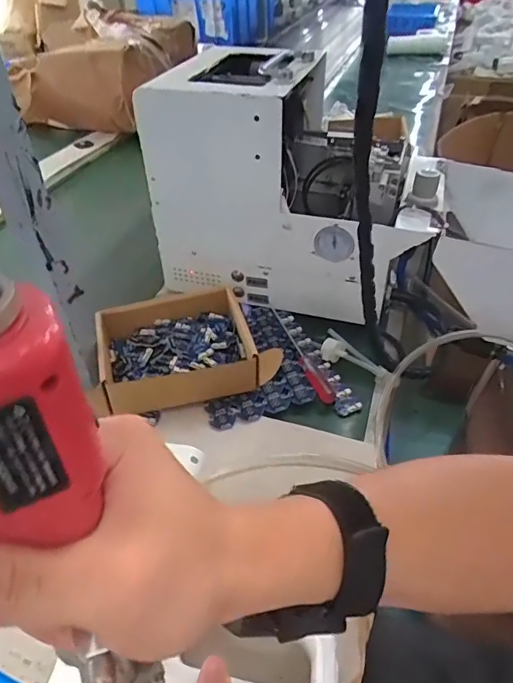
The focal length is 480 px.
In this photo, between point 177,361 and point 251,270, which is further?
point 251,270

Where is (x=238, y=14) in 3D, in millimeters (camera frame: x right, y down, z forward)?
(-61, -1104, 1633)

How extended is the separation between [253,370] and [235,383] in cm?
2.6

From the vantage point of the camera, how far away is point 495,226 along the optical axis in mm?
818

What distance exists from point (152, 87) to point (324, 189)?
0.235m

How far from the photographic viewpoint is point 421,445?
122.2 centimetres

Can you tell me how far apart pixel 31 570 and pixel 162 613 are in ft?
0.138

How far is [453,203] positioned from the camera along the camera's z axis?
752 mm

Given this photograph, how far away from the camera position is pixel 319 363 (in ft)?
1.899

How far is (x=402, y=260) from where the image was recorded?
0.587 metres

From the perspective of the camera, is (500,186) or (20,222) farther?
(500,186)

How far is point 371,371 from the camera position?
1.845 feet

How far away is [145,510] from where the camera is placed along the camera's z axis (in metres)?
0.158

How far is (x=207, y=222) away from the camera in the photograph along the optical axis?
586 mm

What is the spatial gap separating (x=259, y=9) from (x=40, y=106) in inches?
35.94

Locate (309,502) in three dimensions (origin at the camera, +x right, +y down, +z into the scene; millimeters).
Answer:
(24, 75, 225)

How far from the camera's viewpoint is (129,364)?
0.547 m

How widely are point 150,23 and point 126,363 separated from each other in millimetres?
1005

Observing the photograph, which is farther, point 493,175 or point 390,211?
point 493,175

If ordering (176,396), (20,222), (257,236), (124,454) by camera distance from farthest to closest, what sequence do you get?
(257,236)
(176,396)
(20,222)
(124,454)

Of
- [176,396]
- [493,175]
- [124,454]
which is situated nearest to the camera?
[124,454]

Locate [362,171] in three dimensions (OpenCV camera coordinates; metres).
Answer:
(0.070, -0.113, 0.320)

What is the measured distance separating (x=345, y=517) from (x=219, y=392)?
32.2 cm
